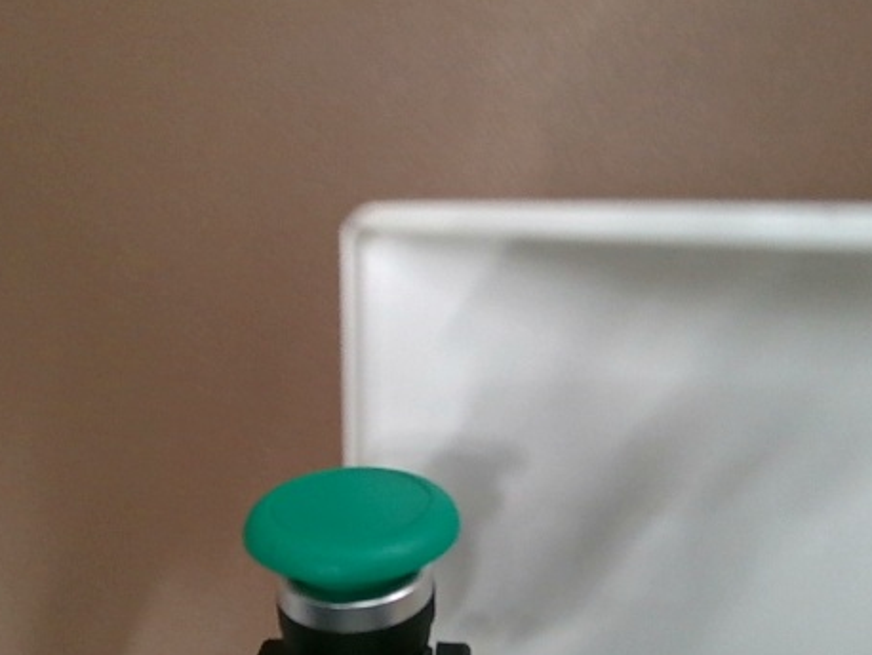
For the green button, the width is 4 centimeters.
